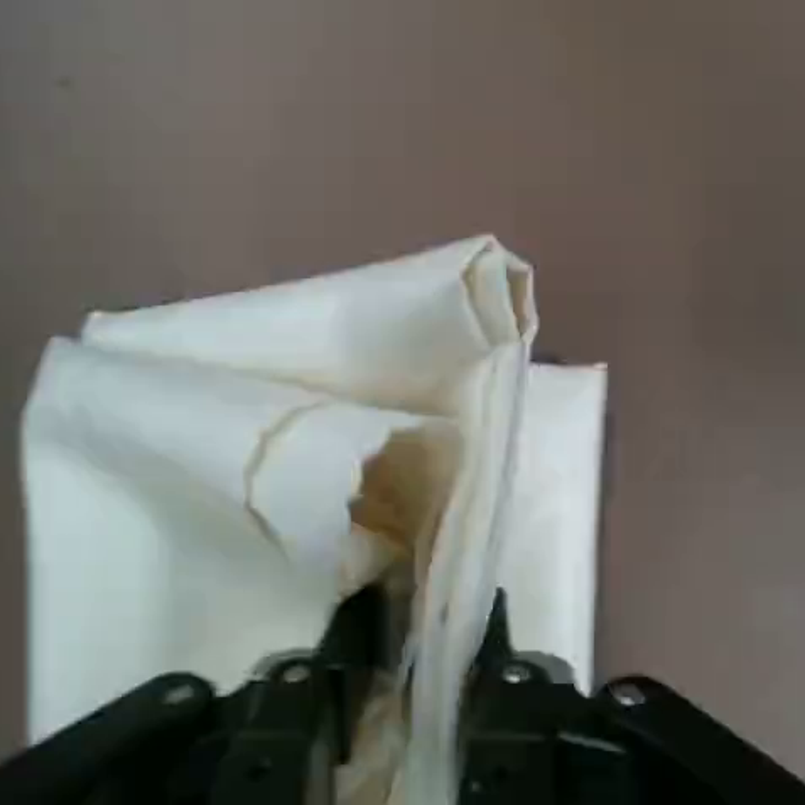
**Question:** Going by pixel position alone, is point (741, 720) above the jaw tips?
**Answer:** No.

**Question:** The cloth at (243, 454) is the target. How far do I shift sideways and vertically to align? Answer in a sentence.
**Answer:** The end effector points straight at the cloth at (243, 454) after shifting 4.2 cm left and 4.0 cm up.

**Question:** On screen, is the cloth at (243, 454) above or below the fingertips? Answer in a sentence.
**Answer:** The cloth at (243, 454) appears above the fingertips in the 2D image.

